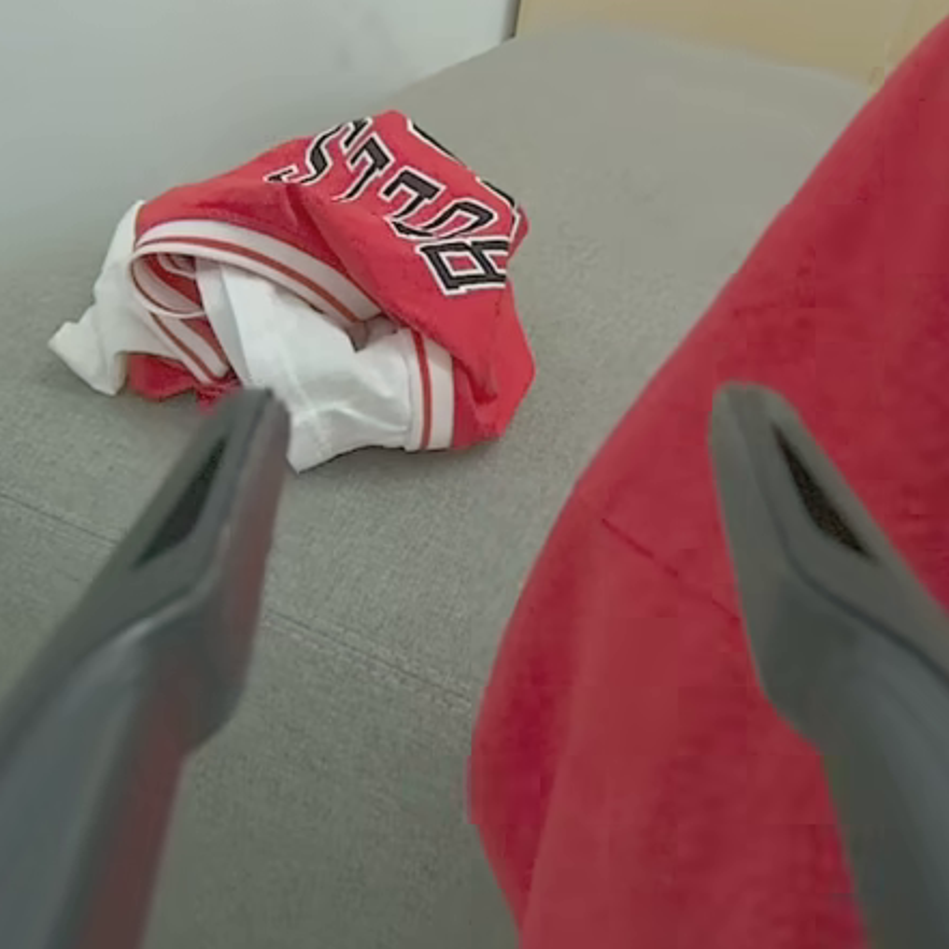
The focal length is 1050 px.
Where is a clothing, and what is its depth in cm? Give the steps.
Position in the image: (304, 276)
Edges: (56, 331), (508, 267)
Apparent size = √((508 − 56)² + (331 − 267)²) = 457 px
Real size ≈ 20.1 cm
Depth = focal length × real size ÷ apparent size = 1050 × 20.1 ÷ 457 = 46.2 cm
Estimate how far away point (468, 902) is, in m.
0.362
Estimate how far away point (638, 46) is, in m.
1.062
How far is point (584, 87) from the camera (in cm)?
90.9
